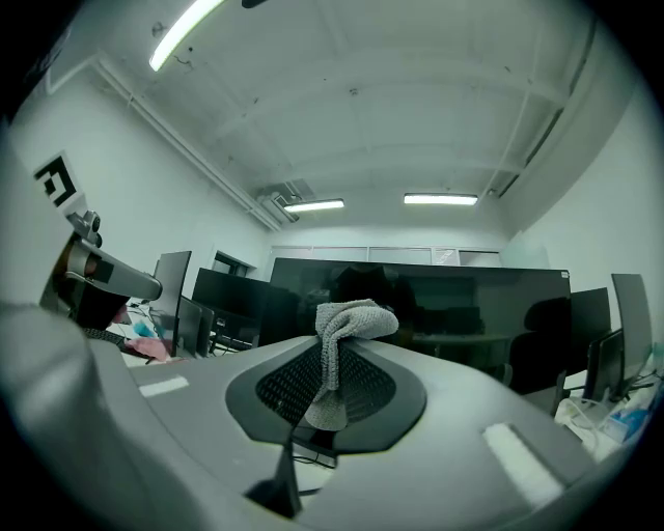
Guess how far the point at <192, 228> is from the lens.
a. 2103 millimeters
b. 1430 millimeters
a.
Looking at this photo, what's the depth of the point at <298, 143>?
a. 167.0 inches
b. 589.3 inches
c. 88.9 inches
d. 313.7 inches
c.
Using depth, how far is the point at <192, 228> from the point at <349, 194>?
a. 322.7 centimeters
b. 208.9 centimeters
a.
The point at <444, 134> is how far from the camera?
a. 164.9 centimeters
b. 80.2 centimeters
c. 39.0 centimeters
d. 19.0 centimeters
a.
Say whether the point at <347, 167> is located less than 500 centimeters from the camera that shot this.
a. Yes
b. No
a.
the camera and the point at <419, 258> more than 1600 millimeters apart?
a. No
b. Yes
b.
